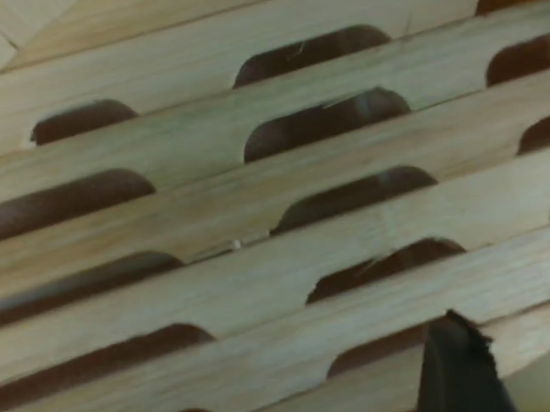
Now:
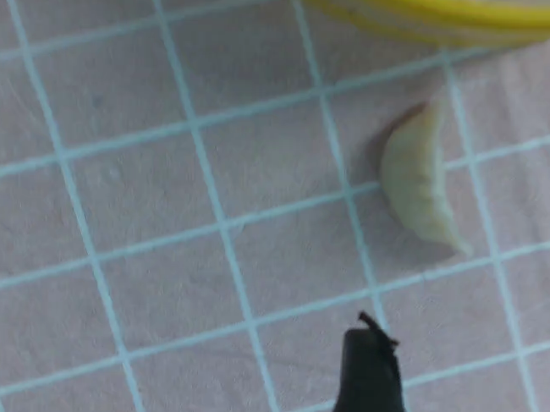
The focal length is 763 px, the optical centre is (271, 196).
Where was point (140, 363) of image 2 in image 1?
out of view
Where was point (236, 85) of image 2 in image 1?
out of view
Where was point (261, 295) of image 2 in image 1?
out of view
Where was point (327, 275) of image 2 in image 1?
out of view
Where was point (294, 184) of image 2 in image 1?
out of view
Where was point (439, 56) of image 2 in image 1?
out of view
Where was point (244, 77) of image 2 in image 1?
out of view
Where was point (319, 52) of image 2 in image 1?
out of view
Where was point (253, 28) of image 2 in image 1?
out of view
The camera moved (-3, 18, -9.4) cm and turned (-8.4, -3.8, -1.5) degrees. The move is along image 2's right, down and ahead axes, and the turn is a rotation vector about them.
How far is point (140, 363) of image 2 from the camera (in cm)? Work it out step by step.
In image 1: out of view, so can't triangulate
Depth by eye ~ 28.9 cm
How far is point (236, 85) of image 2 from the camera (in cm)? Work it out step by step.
In image 1: out of view, so can't triangulate
Depth by eye ~ 28.6 cm
